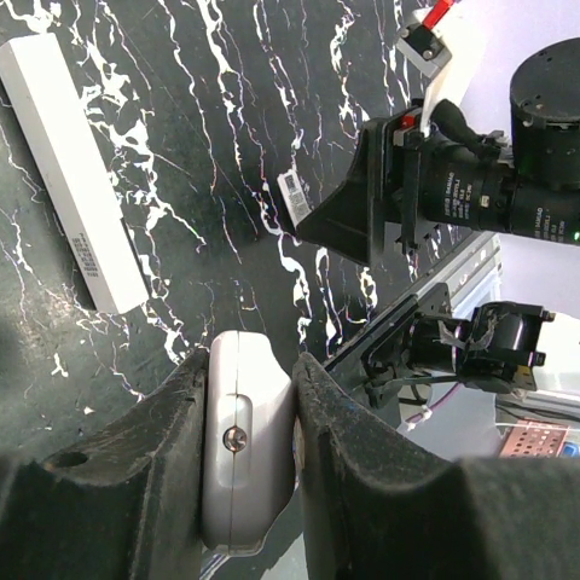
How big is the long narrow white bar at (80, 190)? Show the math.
Physical size ≈ 15.0 cm
Edges: (20, 38), (128, 309)
Size in pixels = √((128 − 20)² + (309 − 38)²) = 292 px
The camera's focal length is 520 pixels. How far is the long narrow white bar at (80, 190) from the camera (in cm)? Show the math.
Depth = focal length × physical size ÷ size in pixels = 520 × 15.0 ÷ 292 = 26.7 cm
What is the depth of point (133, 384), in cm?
34.3
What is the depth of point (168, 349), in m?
0.363
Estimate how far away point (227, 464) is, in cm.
10.8
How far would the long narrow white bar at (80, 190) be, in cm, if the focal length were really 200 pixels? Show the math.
Depth = focal length × physical size ÷ size in pixels = 200 × 15.0 ÷ 292 = 10.3 cm
